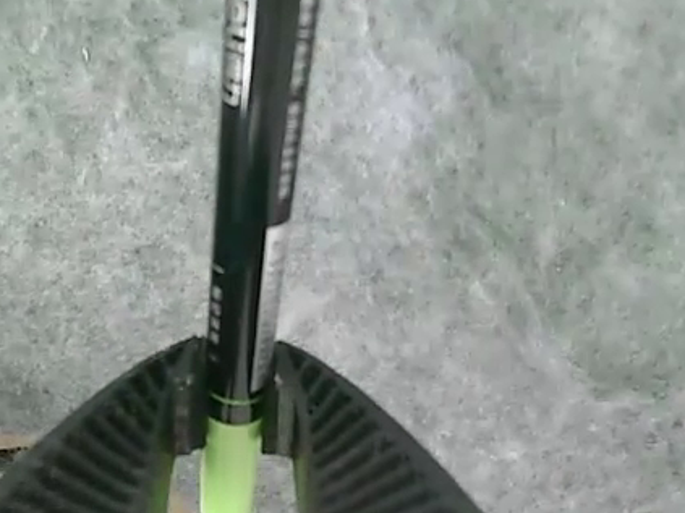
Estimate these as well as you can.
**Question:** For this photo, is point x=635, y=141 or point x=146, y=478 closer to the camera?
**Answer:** Point x=146, y=478.

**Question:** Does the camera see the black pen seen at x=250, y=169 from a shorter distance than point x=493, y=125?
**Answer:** Yes.

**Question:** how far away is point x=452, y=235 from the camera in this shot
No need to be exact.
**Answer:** ~8 inches.

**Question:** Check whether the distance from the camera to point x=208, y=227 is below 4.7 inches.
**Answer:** No.

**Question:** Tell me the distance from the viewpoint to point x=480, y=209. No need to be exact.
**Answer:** ~8 inches.

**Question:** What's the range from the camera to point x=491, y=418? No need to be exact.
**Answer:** ~9 inches.

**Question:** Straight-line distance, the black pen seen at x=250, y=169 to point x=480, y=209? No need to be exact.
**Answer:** ~5 inches.

